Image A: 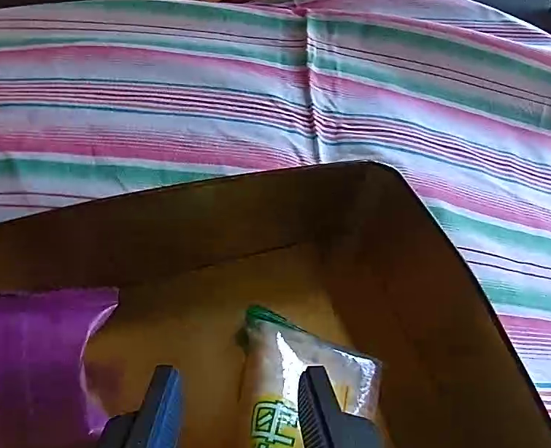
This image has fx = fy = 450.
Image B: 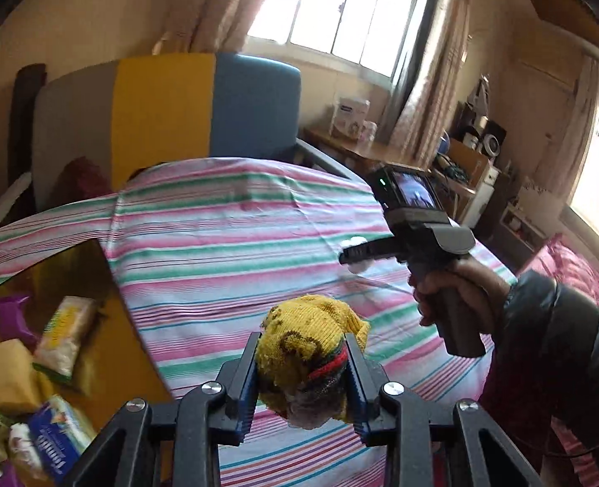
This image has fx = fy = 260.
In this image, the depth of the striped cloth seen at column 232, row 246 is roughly 373 mm.
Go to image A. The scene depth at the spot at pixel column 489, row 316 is 143 mm.
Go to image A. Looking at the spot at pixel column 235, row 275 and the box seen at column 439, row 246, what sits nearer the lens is the box seen at column 439, row 246.
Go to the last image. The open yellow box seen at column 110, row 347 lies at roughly 191 mm from the camera.
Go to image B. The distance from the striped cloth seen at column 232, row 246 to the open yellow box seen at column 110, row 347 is 225 mm.
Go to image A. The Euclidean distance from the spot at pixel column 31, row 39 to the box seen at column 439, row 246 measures 302 mm.
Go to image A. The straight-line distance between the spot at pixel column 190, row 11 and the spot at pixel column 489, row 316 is 301 mm.
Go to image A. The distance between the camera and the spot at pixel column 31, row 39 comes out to 275 mm.
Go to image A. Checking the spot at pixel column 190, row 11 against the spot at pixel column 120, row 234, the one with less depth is the spot at pixel column 120, row 234.
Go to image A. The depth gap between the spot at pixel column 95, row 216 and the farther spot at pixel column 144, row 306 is 30 mm.
